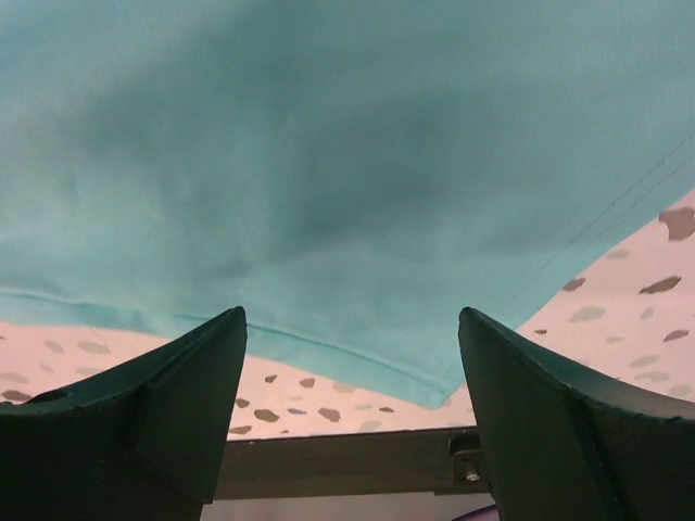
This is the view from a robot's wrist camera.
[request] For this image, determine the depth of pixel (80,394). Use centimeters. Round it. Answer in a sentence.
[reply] In this image, the depth of pixel (80,394) is roughly 7 centimeters.
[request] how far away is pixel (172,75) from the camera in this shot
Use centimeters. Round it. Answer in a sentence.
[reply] Pixel (172,75) sits 12 centimeters from the camera.
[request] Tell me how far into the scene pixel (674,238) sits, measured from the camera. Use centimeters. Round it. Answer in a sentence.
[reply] Seen from the camera, pixel (674,238) lies at a depth of 16 centimeters.
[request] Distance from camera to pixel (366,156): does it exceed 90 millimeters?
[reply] Yes.
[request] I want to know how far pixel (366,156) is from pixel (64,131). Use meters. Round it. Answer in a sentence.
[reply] The Euclidean distance from pixel (366,156) to pixel (64,131) measures 0.09 meters.
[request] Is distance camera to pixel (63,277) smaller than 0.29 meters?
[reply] Yes.
